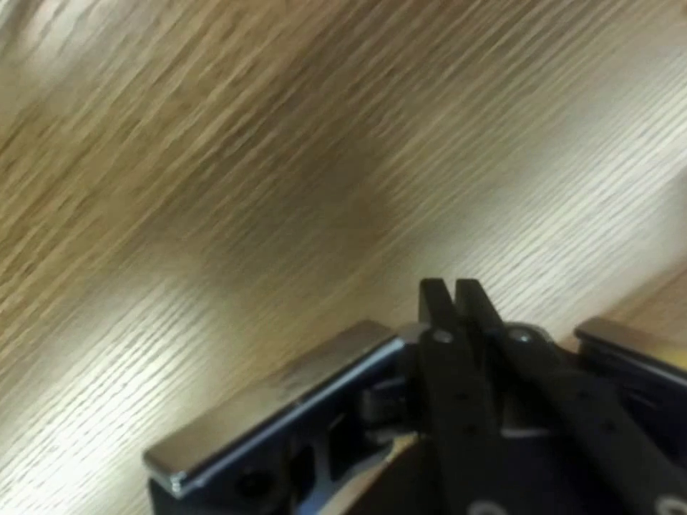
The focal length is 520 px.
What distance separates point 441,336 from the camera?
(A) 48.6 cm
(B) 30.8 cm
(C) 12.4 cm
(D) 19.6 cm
C
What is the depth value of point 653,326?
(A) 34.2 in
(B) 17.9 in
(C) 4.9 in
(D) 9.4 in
D
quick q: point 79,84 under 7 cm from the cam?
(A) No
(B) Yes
A
